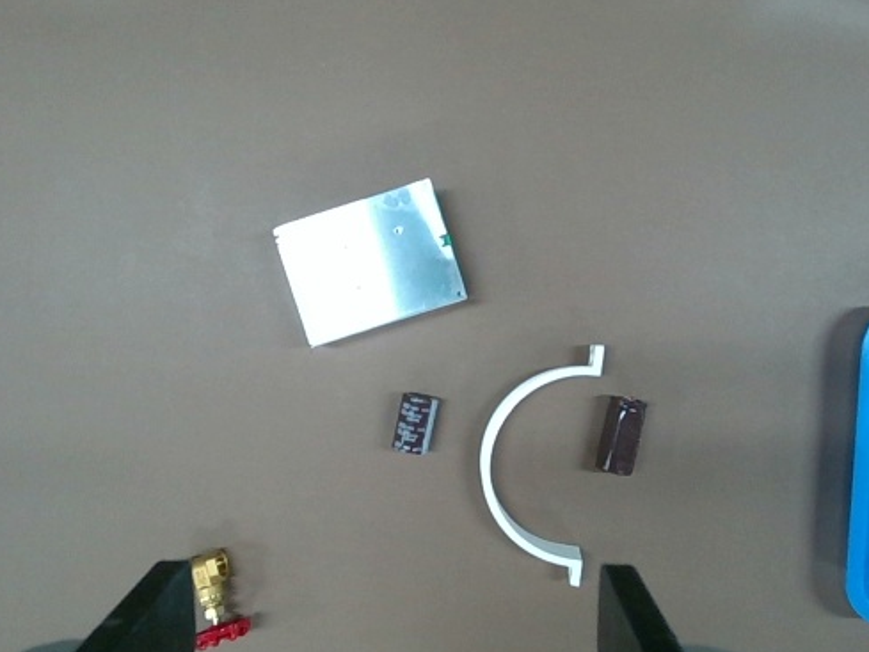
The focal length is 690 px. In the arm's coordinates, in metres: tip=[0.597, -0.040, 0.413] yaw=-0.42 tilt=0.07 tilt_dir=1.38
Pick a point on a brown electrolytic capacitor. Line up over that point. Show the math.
Brown electrolytic capacitor: pixel (617, 450)
Spot straight below the gripper: (436, 410)
Offset right in the image ~ 0.145 m
Offset up in the image ~ -0.035 m
Image right, in the arm's axes = (cos(yaw), sin(yaw)) = (cos(-0.42), sin(-0.42)) = (0.913, -0.408)
Image up, in the arm's axes = (-sin(yaw), cos(yaw)) = (0.408, 0.913)
Move = offset right * image right + offset up * image up = 0.145 * (0.913, -0.408) + (-0.035) * (0.408, 0.913) = (0.118, -0.091) m
Goal = tip + move = (0.597, -0.040) + (0.118, -0.091) = (0.715, -0.131) m
Distance to move = sqrt(0.118**2 + (-0.091)**2) = 0.149 m
Lined up already (within 0.02 m)? 0.149 >= 0.02, so no
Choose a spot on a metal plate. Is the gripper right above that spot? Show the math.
Metal plate: pixel (368, 263)
Spot straight below the gripper: (436, 410)
Offset right in the image ~ -0.049 m
Offset up in the image ~ 0.118 m
Image right, in the arm's axes = (cos(yaw), sin(yaw)) = (cos(-0.42), sin(-0.42)) = (0.913, -0.408)
Image up, in the arm's axes = (-sin(yaw), cos(yaw)) = (0.408, 0.913)
Move = offset right * image right + offset up * image up = -0.049 * (0.913, -0.408) + 0.118 * (0.408, 0.913) = (0.003, 0.128) m
Goal = tip + move = (0.597, -0.040) + (0.003, 0.128) = (0.600, 0.088) m
Distance to move = sqrt(0.003**2 + 0.128**2) = 0.128 m
Lined up (within 0.02 m)? 0.128 >= 0.02, so no
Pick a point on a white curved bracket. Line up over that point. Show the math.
White curved bracket: pixel (562, 555)
Spot straight below the gripper: (436, 410)
Offset right in the image ~ 0.101 m
Offset up in the image ~ -0.123 m
Image right, in the arm's axes = (cos(yaw), sin(yaw)) = (cos(-0.42), sin(-0.42)) = (0.913, -0.408)
Image up, in the arm's axes = (-sin(yaw), cos(yaw)) = (0.408, 0.913)
Move = offset right * image right + offset up * image up = 0.101 * (0.913, -0.408) + (-0.123) * (0.408, 0.913) = (0.042, -0.154) m
Goal = tip + move = (0.597, -0.040) + (0.042, -0.154) = (0.639, -0.194) m
Distance to move = sqrt(0.042**2 + (-0.154)**2) = 0.160 m
Lined up already (within 0.02 m)? 0.160 >= 0.02, so no
